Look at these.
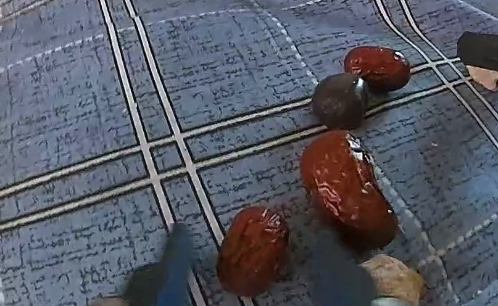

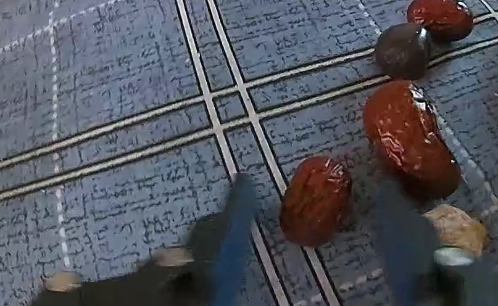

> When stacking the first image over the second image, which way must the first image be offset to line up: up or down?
Up.
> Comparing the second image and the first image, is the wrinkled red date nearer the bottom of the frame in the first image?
Yes.
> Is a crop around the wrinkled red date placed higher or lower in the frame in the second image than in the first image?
Higher.
